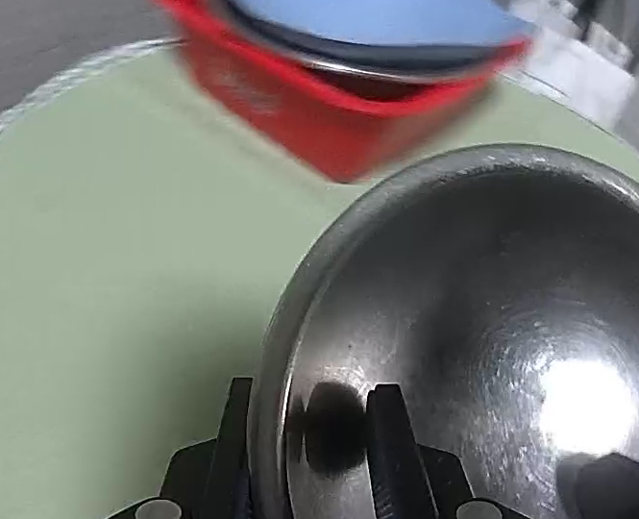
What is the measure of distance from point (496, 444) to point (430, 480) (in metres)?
0.06

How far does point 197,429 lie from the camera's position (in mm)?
314

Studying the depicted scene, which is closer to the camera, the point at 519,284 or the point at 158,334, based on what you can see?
the point at 519,284

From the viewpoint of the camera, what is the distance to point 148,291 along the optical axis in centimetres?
36.2

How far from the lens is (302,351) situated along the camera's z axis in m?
0.12

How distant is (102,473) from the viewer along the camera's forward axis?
282 mm

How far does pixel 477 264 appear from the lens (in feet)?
0.48

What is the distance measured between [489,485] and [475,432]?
0.01 meters

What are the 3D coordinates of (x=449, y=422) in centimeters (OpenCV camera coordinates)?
(3.2, 4.1, 14.3)

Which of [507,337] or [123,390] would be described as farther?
[123,390]

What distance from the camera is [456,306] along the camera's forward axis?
146 millimetres

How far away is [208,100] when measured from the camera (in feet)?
1.65

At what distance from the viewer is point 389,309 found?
0.14 meters

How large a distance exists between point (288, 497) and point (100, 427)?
0.23 meters

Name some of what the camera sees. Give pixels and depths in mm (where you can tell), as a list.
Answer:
- steel bowl [512,405]: 145 mm
- round green counter [80,270]

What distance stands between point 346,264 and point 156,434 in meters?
0.22

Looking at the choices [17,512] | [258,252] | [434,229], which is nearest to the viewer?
[434,229]

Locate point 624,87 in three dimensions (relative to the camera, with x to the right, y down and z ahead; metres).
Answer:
(0.650, -0.355, 1.113)
